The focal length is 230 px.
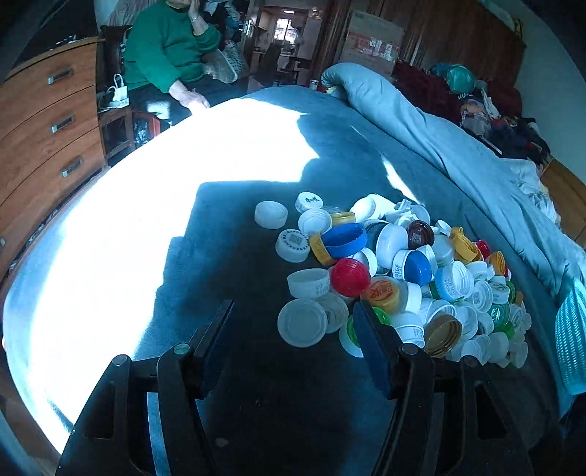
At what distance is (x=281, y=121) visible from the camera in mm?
448

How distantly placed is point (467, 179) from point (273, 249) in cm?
67.7

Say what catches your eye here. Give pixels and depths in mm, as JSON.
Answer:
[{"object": "dark blue bedspread", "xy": [256, 385], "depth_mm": 113}, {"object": "flat white cap", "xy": [302, 322], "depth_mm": 129}]

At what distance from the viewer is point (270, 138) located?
1.186 feet

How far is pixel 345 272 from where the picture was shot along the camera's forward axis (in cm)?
16.1

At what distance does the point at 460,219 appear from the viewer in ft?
1.23

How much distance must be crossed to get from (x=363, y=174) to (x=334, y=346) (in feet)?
1.00

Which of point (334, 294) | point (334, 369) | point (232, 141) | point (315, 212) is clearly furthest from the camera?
point (232, 141)

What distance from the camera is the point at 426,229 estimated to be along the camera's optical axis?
18.9 cm

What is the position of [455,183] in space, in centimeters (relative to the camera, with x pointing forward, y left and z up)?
(54.2, -50.3, 20.1)

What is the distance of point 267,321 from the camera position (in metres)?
0.14

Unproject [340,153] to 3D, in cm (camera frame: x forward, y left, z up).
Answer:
(39.1, -8.9, 17.7)

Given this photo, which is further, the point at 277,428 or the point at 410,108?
the point at 410,108

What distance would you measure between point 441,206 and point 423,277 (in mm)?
319

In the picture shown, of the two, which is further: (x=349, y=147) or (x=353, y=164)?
(x=349, y=147)

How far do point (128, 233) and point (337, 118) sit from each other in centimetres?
66.5

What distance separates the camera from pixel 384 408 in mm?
112

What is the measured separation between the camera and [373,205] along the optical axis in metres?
0.23
